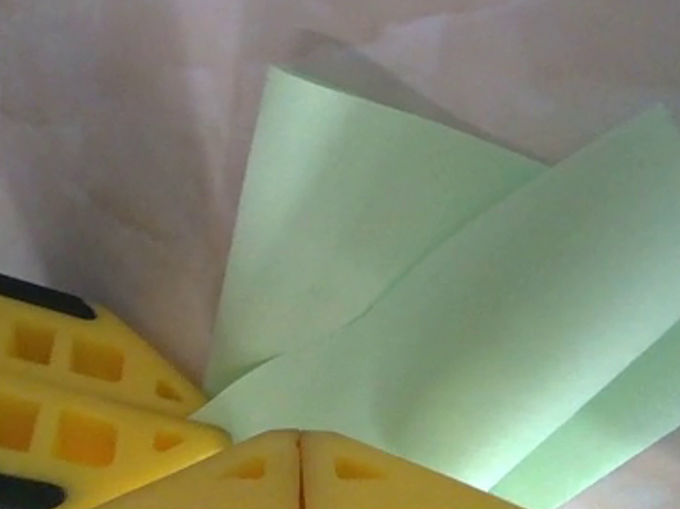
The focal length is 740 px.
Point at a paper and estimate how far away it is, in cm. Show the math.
Pixel: (500, 334)
Edges: (425, 256), (548, 434)
Apparent size = √((548 − 425)² + (434 − 256)²) = 216 px
Physical size ≈ 3.0 cm
Depth = focal length × physical size ÷ apparent size = 740 × 3.0 ÷ 216 = 10.3 cm
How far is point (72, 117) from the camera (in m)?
0.16
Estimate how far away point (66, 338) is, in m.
0.14
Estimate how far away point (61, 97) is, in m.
0.16
